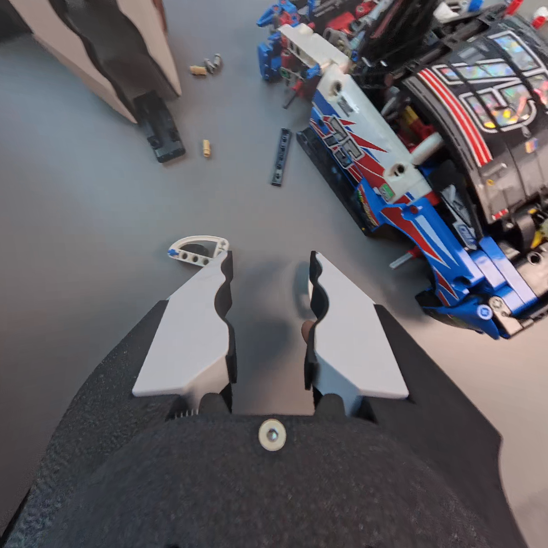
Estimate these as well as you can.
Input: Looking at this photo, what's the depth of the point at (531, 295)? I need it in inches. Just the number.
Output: 4.8
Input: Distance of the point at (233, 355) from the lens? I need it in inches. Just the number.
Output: 3.1
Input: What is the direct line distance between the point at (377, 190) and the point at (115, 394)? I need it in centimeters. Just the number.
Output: 16.7
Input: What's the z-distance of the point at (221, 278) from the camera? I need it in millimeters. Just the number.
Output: 106
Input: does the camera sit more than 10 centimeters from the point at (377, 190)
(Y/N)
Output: Y
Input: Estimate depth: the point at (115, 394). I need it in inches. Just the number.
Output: 2.4
